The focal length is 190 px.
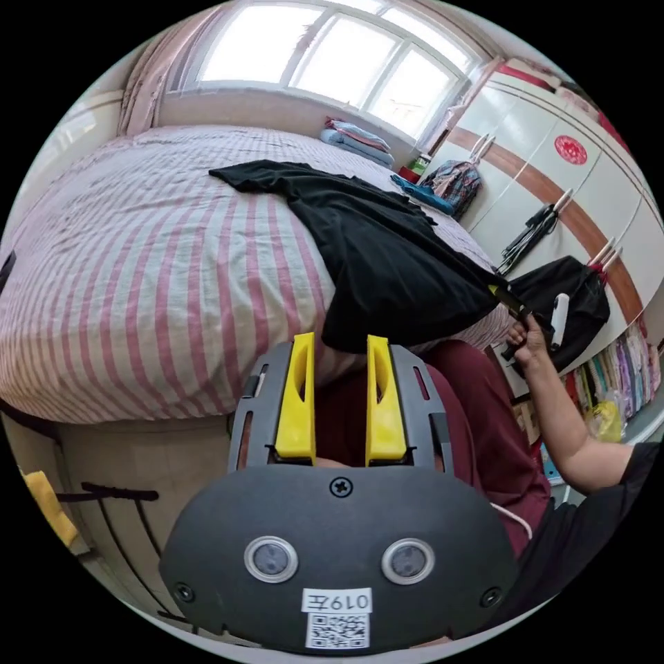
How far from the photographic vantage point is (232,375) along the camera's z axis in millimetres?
232

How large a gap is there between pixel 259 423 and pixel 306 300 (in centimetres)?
20.0

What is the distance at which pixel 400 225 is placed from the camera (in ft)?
1.502

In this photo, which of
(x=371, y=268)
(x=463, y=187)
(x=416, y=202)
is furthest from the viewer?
(x=463, y=187)

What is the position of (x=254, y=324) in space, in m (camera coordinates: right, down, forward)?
(-0.096, -0.015, 0.222)

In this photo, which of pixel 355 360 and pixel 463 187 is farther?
pixel 463 187

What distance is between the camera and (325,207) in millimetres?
413

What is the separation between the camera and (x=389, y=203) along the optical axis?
602mm

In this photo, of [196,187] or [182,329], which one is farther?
[196,187]

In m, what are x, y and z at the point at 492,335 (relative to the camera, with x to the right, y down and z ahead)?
(0.664, -0.005, 0.664)

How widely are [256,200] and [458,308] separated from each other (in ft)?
1.660

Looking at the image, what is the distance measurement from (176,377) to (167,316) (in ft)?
0.248

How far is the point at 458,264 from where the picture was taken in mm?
435

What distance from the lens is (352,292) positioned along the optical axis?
0.260 metres

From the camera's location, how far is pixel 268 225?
30.3cm

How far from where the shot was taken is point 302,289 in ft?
0.831

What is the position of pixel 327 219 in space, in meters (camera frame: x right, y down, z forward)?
(-0.016, -0.237, 0.355)

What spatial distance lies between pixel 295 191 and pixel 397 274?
1.022 ft

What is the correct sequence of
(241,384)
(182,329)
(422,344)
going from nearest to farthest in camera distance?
(182,329) → (241,384) → (422,344)

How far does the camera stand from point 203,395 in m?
0.236

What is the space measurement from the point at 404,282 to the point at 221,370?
32.1cm

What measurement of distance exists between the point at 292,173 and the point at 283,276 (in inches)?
18.30

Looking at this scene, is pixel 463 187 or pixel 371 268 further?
pixel 463 187
